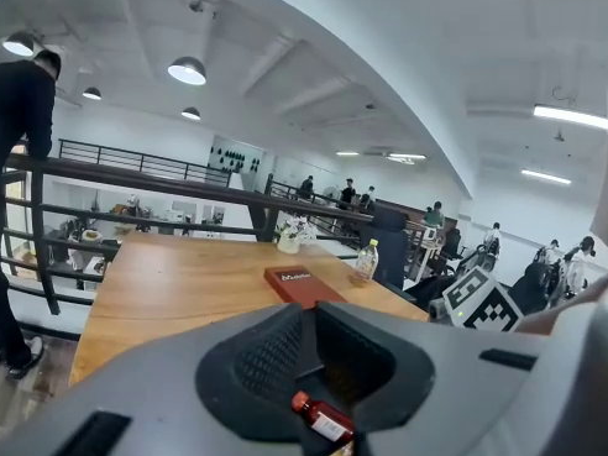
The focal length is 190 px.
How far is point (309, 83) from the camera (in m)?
3.891
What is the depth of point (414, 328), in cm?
6.0
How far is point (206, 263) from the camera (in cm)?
58.6
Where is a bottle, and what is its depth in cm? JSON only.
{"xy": [366, 266], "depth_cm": 72.6}
